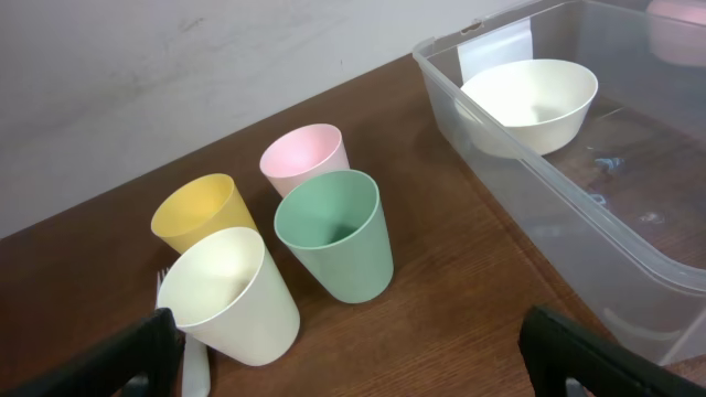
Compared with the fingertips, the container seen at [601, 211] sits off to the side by 11.7 centimetres right.
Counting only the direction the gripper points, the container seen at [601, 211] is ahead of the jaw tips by 7.7 centimetres.
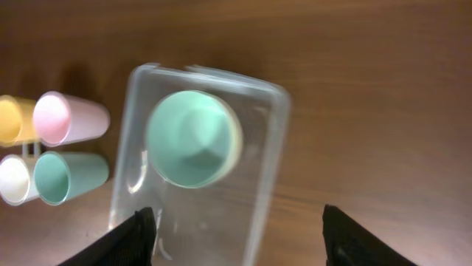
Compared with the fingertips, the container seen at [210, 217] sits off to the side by 3.8 centimetres left.
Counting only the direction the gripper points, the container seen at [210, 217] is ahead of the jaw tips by 21.0 centimetres.
